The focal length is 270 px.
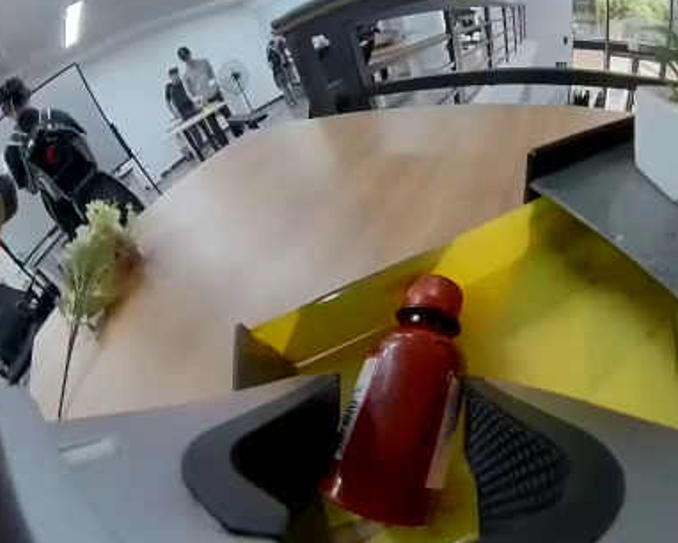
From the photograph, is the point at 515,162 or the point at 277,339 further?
the point at 515,162

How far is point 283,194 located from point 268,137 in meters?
0.36

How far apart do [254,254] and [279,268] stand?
0.05m

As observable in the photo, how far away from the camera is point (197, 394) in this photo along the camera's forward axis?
20.0 centimetres

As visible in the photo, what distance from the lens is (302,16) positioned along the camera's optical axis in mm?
484

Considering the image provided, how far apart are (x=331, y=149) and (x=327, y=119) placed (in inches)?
7.87

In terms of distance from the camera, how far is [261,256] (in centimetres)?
28.8

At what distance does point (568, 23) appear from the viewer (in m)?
2.88

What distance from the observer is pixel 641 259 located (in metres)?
0.07

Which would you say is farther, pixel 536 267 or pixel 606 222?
pixel 536 267

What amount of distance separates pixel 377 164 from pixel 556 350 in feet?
0.97

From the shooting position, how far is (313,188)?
1.137 ft

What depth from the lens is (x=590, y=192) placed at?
9.6 centimetres

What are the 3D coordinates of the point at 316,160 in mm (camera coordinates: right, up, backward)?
(-39, 175, -410)

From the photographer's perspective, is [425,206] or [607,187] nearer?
[607,187]

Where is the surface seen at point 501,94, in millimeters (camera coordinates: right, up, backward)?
(1546, 1770, -2015)

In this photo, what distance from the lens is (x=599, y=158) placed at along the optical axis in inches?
4.06

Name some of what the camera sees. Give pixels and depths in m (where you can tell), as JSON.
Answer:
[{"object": "open yellow cardboard box", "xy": [593, 323], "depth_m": 0.105}, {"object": "small red plastic bottle", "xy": [402, 410]}]
